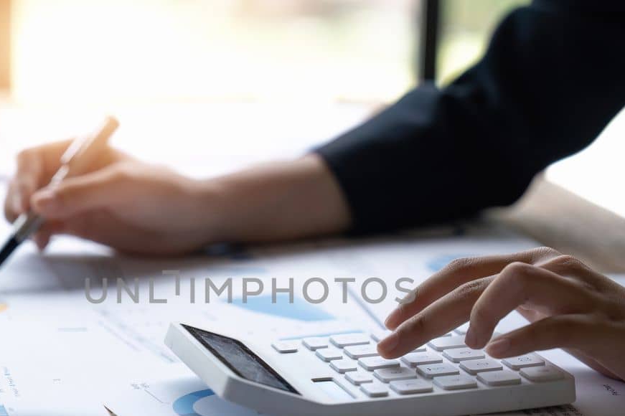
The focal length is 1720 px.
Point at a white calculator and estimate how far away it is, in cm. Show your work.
Pixel: (367, 378)
Opposite edges: (167, 343), (574, 391)
Size in the image = √((574 − 167)² + (391 − 343)²) = 410 px
Physical size ≈ 13.4 cm
Depth = focal length × physical size / size in the image = 1720 × 13.4 / 410 = 56.2 cm
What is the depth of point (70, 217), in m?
0.766
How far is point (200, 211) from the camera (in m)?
0.780
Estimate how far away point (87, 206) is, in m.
0.755
